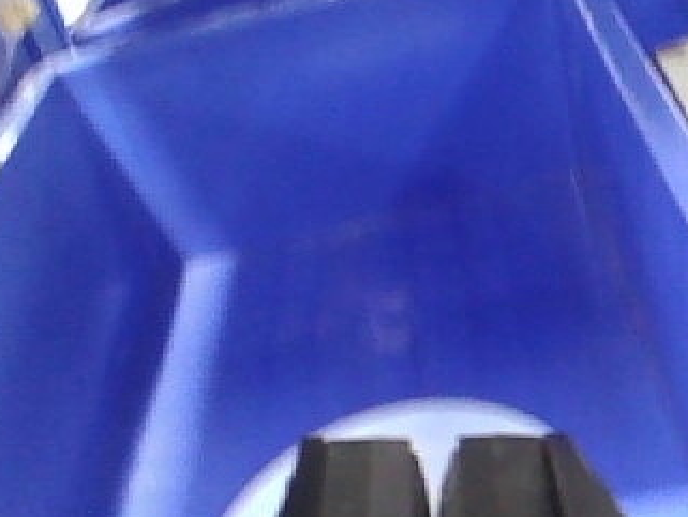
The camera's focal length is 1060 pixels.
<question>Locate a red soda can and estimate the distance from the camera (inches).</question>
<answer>I can't see the red soda can here.</answer>
<question>What's the camera's distance to the blue bin @ column 389, row 170? Report lengths in inches. Tell me briefly.</question>
<answer>It's roughly 28.1 inches from the lens.</answer>
